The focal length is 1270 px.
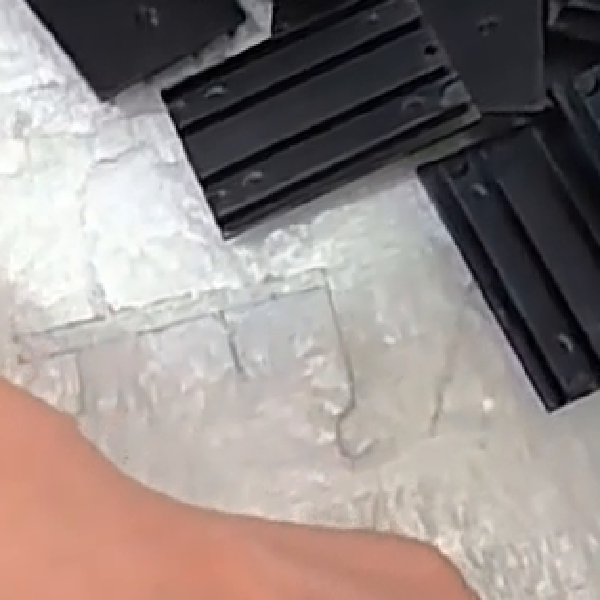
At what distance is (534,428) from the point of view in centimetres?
24.1

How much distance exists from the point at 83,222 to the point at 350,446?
0.07m

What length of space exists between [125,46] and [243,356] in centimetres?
7.0

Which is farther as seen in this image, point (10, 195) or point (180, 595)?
point (10, 195)

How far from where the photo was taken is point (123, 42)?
25.9cm

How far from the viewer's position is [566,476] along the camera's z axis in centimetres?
23.8

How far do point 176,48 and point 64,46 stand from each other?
0.02 m

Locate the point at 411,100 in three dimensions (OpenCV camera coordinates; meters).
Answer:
(0.022, -0.039, 0.245)

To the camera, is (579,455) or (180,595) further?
(579,455)

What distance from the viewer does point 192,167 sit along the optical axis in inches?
10.00

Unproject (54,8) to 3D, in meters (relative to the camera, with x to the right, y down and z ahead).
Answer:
(-0.051, -0.061, 0.263)

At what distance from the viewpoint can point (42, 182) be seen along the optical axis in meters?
0.25

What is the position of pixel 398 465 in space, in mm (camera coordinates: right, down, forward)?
(18, 30, 238)

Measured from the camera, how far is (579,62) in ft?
0.83

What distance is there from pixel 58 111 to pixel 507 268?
96 mm

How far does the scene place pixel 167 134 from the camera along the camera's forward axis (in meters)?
0.26

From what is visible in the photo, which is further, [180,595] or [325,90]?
[325,90]

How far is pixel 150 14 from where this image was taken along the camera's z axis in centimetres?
26.0

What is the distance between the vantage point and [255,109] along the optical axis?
0.819ft

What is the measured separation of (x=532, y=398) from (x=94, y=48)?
11.3 centimetres
